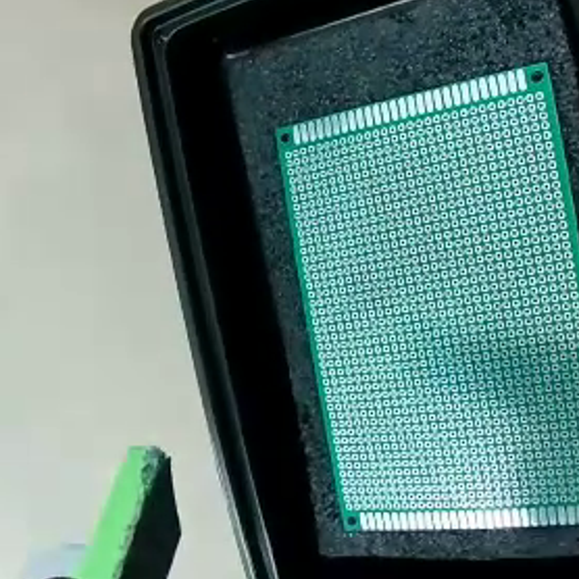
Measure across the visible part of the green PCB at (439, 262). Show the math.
Actual size ~ 12.0 cm
Edges: (411, 97), (485, 528)
Size in the image = sqrt((485 - 411)**2 + (528 - 97)**2) = 437 px
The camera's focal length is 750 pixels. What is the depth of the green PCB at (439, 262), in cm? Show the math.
Distance = focal length * actual size / size in the image = 750 * 12.0 / 437 = 20.6 cm
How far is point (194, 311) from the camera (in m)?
0.21
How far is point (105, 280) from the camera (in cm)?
25.9
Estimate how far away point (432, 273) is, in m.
0.20
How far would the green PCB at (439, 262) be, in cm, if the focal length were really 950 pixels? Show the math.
Distance = focal length * actual size / size in the image = 950 * 12.0 / 437 = 26.1 cm
